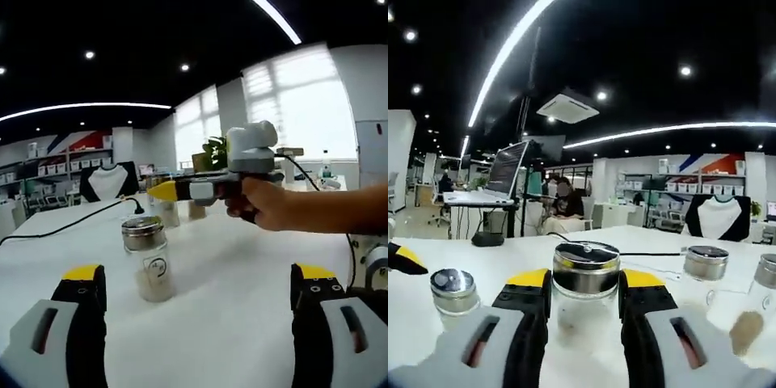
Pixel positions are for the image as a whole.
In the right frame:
The photo places the seasoning bottle located at 586,284 at a depth of 0.3 feet.
The range from the camera to the surface at 619,228 is 3.0 feet.
From the viewpoint of this photo, the surface at 676,182 is 14.8 feet away.
